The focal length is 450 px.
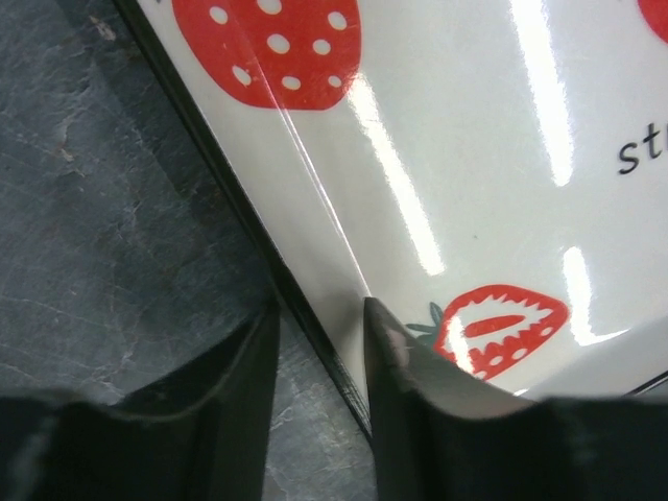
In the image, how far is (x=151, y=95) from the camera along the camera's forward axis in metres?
0.116

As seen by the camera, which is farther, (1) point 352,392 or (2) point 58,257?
(1) point 352,392

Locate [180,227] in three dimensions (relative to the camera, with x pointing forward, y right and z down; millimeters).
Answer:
(132, -45, -7)

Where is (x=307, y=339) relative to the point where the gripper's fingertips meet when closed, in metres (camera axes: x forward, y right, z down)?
(0.012, -0.004, 0.013)

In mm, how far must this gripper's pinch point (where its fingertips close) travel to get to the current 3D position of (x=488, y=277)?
63

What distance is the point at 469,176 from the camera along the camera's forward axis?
0.473ft

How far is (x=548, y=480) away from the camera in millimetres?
37

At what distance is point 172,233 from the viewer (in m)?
0.132

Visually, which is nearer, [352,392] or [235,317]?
[235,317]

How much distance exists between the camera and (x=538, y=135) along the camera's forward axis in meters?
0.145

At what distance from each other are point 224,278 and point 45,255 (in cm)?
5.1

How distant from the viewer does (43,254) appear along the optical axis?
0.125 meters

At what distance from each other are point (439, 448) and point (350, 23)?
4.07 inches

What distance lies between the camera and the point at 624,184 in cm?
16.1

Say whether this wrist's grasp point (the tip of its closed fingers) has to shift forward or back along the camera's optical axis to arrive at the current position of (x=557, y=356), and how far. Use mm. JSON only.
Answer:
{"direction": "forward", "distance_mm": 40}

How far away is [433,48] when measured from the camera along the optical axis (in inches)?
4.90

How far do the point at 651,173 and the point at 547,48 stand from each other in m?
0.067

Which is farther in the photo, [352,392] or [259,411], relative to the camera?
[352,392]

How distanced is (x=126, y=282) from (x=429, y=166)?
9.8cm

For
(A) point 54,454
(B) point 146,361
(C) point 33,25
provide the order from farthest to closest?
(B) point 146,361 > (C) point 33,25 > (A) point 54,454

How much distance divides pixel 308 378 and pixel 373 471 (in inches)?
2.55

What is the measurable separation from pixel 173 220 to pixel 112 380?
0.198 ft

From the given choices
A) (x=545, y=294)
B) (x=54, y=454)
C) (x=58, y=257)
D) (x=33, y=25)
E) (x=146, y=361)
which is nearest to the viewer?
(x=54, y=454)

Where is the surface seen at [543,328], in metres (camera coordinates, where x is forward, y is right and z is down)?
(0.180, 0.083, 0.031)

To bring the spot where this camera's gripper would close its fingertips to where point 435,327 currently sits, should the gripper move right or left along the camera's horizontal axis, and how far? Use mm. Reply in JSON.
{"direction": "right", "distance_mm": 42}

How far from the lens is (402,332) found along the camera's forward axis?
0.111 meters

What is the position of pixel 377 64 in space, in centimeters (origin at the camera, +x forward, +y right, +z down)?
(12.2, 1.2, -5.0)
